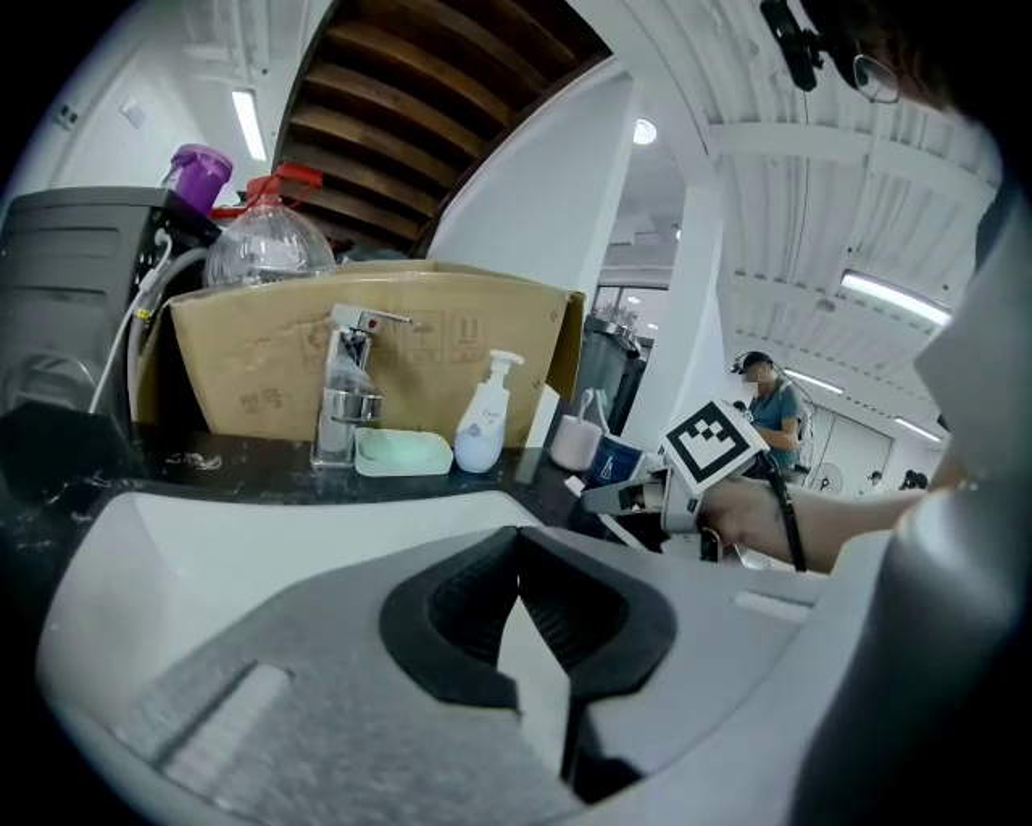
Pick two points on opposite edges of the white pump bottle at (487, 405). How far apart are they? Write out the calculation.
True size ≈ 16.6 cm
Endpoints: (472, 471), (500, 350)
Size in the image = √((500 − 472)² + (471 − 350)²) = 124 px
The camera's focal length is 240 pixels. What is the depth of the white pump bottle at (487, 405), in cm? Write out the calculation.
Distance from the camera = focal length × true size / size in the image = 240 × 16.6 / 124 = 32.1 cm
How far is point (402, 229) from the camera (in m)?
1.462
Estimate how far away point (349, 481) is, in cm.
21.9
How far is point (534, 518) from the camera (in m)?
0.277
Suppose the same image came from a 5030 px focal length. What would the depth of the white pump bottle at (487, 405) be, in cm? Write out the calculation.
Distance from the camera = focal length × true size / size in the image = 5030 × 16.6 / 124 = 673.4 cm
